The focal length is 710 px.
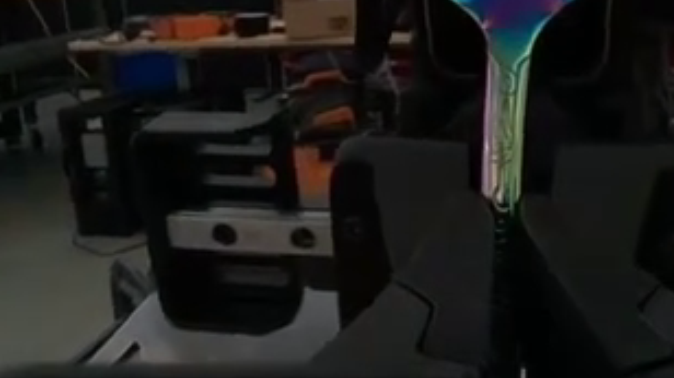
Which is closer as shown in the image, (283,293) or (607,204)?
(607,204)

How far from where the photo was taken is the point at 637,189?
0.13m

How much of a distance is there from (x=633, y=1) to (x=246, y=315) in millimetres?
121

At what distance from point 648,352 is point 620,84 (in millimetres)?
106

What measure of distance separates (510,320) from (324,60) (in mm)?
2989

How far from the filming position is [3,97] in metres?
3.74

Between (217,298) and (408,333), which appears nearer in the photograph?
(408,333)

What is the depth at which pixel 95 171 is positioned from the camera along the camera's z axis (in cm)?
296.2

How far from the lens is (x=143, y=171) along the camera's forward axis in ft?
0.60

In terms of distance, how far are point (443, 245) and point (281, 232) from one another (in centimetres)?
9.3

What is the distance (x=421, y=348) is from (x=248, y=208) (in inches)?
4.86

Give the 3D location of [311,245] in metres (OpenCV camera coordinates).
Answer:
(-0.005, 0.013, 0.173)

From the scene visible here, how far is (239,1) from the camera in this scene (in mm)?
4289

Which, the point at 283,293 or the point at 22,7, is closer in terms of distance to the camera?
the point at 283,293

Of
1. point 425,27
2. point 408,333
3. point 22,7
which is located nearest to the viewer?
point 408,333

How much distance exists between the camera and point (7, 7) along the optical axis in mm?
3676

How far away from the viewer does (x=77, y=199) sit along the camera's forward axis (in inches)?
118.37

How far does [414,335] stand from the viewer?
65 mm

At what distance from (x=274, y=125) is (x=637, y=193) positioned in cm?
8.9

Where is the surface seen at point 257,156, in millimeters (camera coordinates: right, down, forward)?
(-19, -8, 179)

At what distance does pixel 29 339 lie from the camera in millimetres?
2275

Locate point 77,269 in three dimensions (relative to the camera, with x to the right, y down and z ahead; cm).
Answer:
(-90.2, 27.7, 272.1)

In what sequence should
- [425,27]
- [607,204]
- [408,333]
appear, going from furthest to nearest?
[425,27], [607,204], [408,333]
